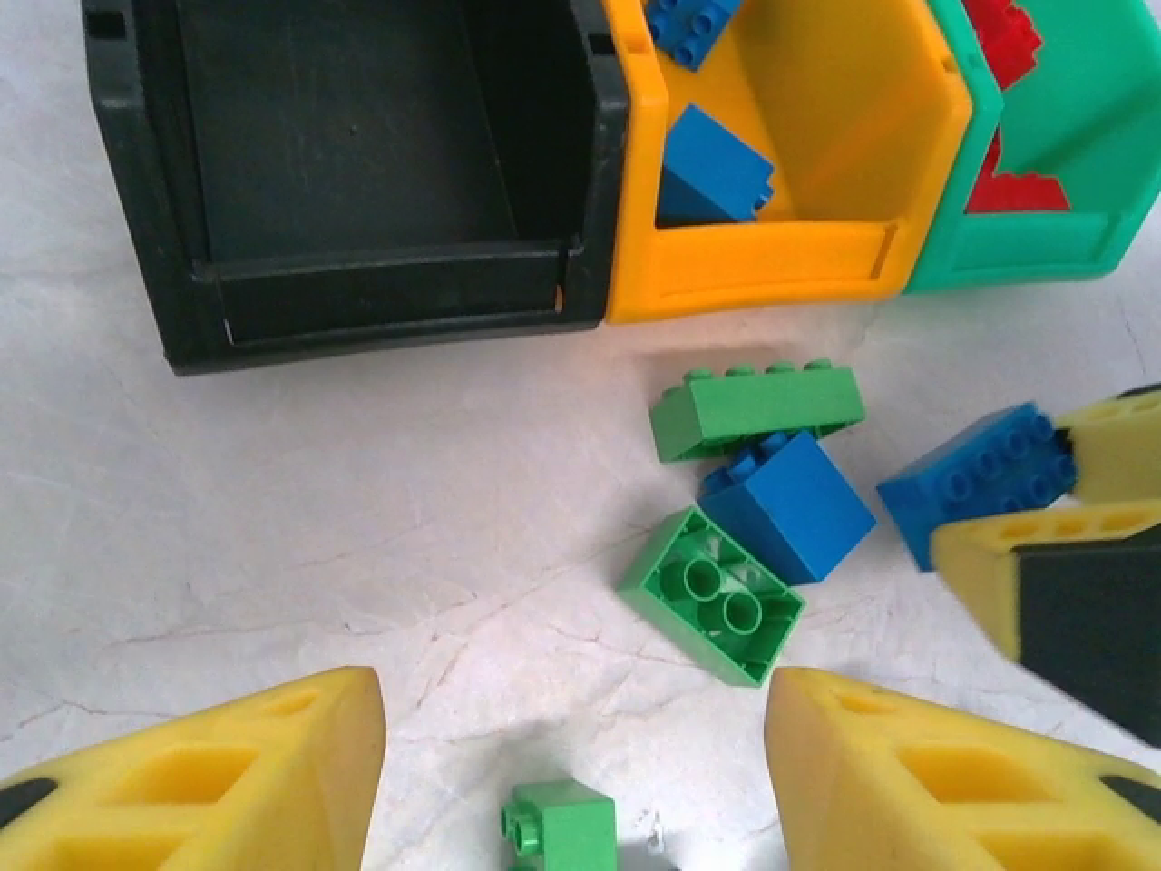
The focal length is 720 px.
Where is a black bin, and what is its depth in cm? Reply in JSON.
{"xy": [345, 173], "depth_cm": 23.5}
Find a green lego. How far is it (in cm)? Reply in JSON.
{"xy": [695, 585], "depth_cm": 22.1}
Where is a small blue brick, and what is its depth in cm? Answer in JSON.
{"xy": [1005, 467], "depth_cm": 23.0}
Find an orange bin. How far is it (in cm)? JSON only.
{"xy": [840, 89], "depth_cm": 26.1}
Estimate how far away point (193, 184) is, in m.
0.200
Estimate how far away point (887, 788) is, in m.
0.061
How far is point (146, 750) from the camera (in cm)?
6.8
